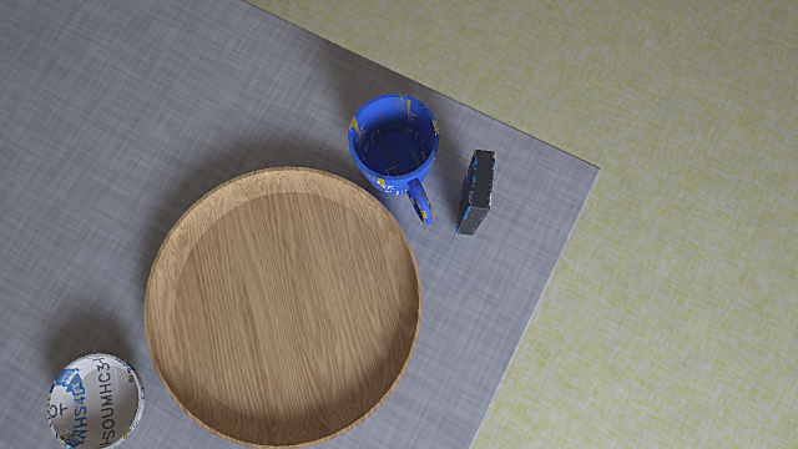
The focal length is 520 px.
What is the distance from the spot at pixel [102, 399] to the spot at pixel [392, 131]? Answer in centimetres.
35.5
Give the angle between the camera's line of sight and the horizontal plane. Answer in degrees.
79
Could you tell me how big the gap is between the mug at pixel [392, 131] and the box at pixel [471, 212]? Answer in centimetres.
2.2
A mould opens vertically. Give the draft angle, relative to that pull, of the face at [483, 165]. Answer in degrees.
90
